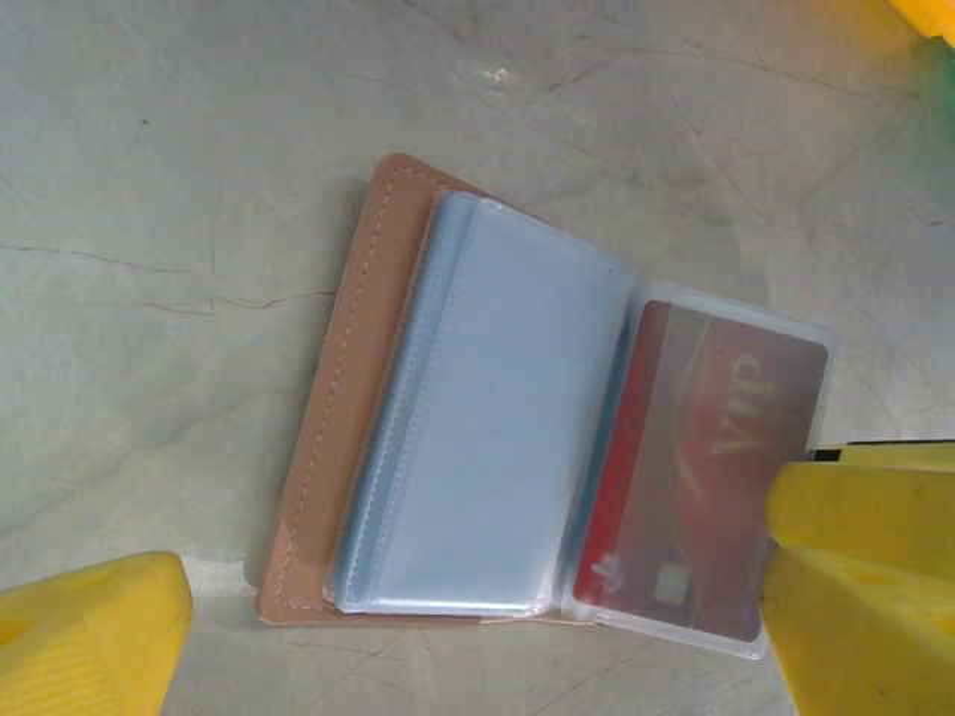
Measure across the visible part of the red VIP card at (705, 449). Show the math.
Real size ~ 8.5 cm
Opposite edges: (662, 621), (738, 322)
Size in the image = sqrt((738 - 662)**2 + (621 - 322)**2) = 309 px
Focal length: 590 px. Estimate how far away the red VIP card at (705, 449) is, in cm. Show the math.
Depth = focal length * real size / size in the image = 590 * 8.5 / 309 = 16.2 cm
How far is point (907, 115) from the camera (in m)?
0.234
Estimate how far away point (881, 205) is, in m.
0.232
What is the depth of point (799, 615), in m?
0.084
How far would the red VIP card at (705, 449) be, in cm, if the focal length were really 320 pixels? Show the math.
Depth = focal length * real size / size in the image = 320 * 8.5 / 309 = 8.8 cm
